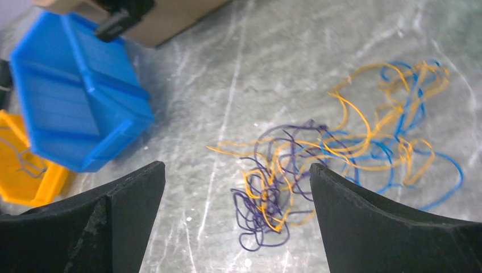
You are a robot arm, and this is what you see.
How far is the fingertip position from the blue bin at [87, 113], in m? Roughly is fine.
0.45 m
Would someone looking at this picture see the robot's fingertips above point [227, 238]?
yes
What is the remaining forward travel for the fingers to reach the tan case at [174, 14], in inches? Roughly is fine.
11 in
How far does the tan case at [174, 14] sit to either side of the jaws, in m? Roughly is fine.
left: 0.10 m
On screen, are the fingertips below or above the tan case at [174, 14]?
below
